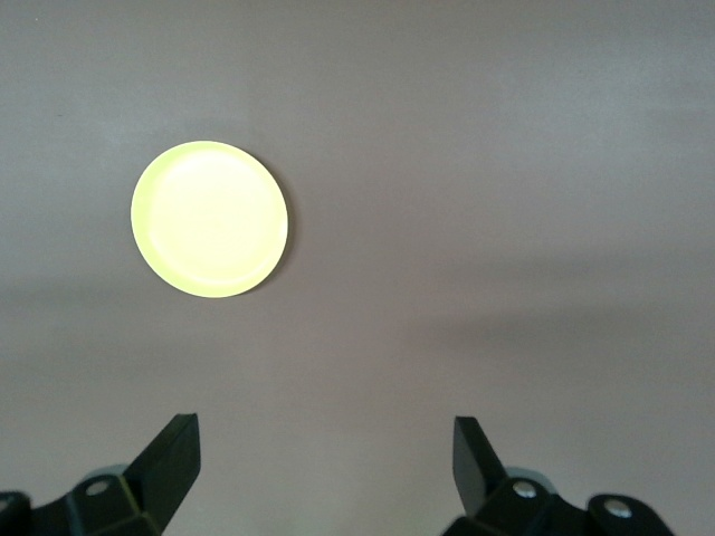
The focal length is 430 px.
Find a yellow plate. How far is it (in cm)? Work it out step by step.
Location: (209, 214)
Edges: (152, 162), (266, 276)
Span in the image = √((266 - 152)² + (276 - 162)²) = 161 px
Physical span ≈ 18.8 cm
Distance = focal length × physical span / span in the image = 430 × 18.8 / 161 = 50.2 cm
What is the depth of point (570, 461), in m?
0.59
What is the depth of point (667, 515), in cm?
60.5
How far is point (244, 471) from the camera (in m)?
0.59
